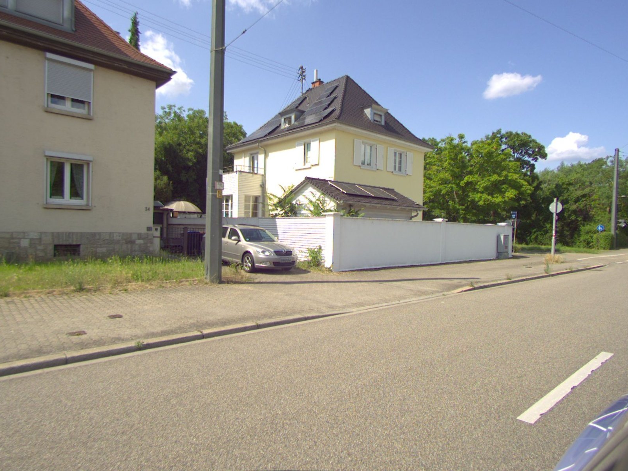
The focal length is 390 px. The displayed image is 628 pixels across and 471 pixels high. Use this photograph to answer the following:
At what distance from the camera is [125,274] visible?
944cm

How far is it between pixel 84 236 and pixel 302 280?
784 cm

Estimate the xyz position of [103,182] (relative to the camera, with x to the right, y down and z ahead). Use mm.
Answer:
(-7491, -1818, 13358)

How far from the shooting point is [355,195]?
15779mm

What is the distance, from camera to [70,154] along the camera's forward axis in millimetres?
12465

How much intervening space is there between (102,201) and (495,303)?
41.3 ft

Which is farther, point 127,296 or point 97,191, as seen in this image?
point 97,191

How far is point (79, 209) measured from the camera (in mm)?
12830

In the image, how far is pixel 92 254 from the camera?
12435mm

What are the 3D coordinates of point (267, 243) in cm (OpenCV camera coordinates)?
(-154, 24, 1264)

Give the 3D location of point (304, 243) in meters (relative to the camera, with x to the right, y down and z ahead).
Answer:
(-0.37, 0.31, 14.88)

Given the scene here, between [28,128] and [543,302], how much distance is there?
15.1m

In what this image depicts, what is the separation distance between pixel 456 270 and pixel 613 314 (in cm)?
725

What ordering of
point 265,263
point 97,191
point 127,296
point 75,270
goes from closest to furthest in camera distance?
1. point 127,296
2. point 75,270
3. point 265,263
4. point 97,191

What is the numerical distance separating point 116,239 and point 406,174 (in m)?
18.4

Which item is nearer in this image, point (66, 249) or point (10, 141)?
point (10, 141)

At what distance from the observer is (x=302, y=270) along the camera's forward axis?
13.5m

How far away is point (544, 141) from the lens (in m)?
49.0

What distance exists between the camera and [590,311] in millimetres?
8139

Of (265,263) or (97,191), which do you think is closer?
(265,263)

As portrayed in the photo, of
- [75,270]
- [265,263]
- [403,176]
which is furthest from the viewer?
[403,176]

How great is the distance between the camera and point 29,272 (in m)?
9.00

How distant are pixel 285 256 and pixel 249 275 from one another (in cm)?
156
